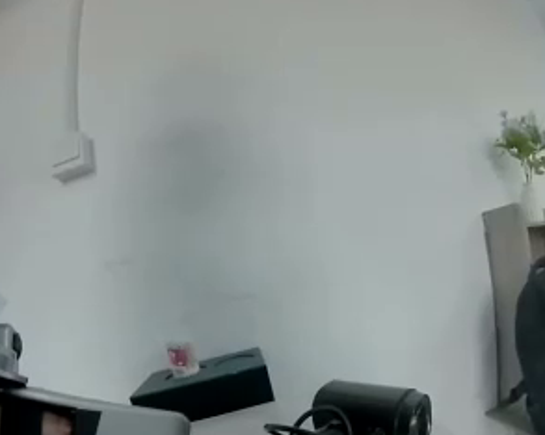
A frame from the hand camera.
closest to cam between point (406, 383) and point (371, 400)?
Point (371, 400) is nearer.
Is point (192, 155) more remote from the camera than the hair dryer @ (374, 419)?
yep
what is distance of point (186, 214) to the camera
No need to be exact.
Approximately 24 inches.
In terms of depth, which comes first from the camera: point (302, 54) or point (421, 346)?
Point (421, 346) is closer to the camera.
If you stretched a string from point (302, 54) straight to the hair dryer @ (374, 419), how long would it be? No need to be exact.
About 32 inches, straight-line.
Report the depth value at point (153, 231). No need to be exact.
24 inches from the camera.
